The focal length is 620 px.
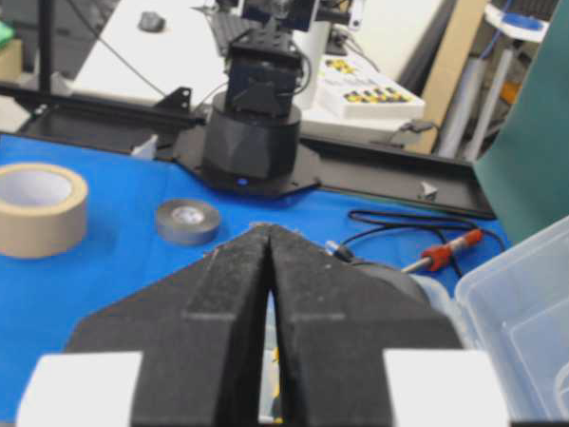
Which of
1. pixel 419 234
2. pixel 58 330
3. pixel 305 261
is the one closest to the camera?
pixel 305 261

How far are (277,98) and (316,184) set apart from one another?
4.83 inches

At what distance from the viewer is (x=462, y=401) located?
0.253 feet

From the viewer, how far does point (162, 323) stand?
8.7cm

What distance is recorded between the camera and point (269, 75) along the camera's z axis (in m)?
0.716

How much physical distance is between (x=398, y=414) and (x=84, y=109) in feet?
3.215

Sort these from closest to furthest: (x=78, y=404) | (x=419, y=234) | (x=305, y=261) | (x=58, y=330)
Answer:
(x=78, y=404) → (x=305, y=261) → (x=58, y=330) → (x=419, y=234)

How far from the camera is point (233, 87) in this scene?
2.406 ft

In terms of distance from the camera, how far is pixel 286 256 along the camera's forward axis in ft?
0.406

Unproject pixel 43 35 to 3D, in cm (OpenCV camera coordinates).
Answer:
(-36.9, -27.2, 94.2)

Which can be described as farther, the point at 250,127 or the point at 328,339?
the point at 250,127

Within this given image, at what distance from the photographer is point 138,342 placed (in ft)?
0.267

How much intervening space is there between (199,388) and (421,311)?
3.6cm

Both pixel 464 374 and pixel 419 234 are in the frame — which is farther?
pixel 419 234

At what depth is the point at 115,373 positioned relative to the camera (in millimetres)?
78

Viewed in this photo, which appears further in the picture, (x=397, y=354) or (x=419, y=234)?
(x=419, y=234)

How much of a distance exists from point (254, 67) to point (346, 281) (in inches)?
24.88

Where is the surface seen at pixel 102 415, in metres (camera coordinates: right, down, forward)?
(-0.023, 0.025, 0.077)

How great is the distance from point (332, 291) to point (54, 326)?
1.592ft

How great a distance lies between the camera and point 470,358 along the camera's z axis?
0.259 feet

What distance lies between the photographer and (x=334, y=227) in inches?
28.42

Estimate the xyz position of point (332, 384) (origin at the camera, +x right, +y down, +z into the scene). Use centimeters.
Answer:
(0.6, 2.1, 7.7)
